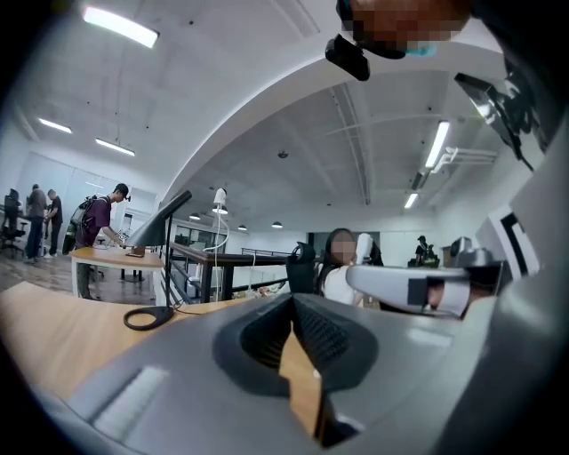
<question>What's the depth of point <288, 142> in this frame, in m? Digits only.</question>
<answer>2.81</answer>
<question>how about point <337, 160>, is it farther than 6 metres from the camera</question>
<answer>nope</answer>
<question>What depth does the camera see point <301, 135> at, in m? Digits only.</question>
<answer>2.60</answer>
<question>What's the distance from my viewpoint to point <338, 143>, in m? Digits only.</question>
<answer>2.73</answer>
<question>Is distance camera to point <292, 126> smaller than 4 metres?</question>
<answer>yep</answer>
<question>Ranking point <196, 157> and point <338, 160> by distance from the camera, which comes out farther?</question>
<answer>point <338, 160></answer>
<question>What distance separates point <301, 135> from point <292, 126>, in m? Digits only.</question>
<answer>0.31</answer>
